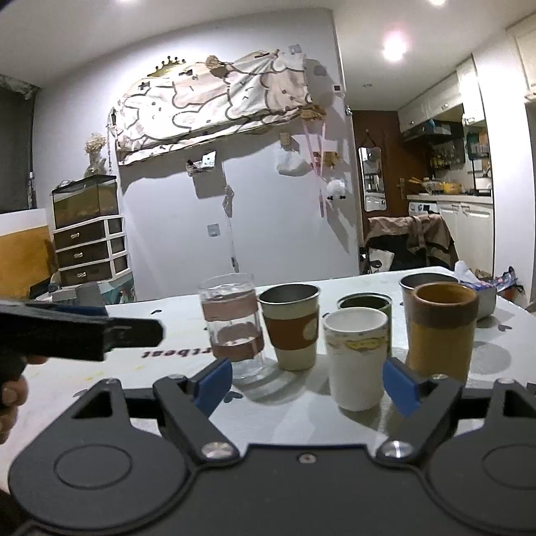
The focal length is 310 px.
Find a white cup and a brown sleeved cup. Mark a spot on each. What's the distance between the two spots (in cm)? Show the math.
White cup: at (355, 332), depth ≈ 26.9 cm
Brown sleeved cup: at (442, 311), depth ≈ 26.1 cm
Gap in the image plane ≈ 8.2 cm
Depth gap = 26.9 - 26.1 = 0.8 cm
Distance = √(gap in the image plane² + depth gap²) = √(8.2² + 0.8²) = 8.2 cm
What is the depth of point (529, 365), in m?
0.319
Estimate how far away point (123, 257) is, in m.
1.288
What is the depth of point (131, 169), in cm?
123.1
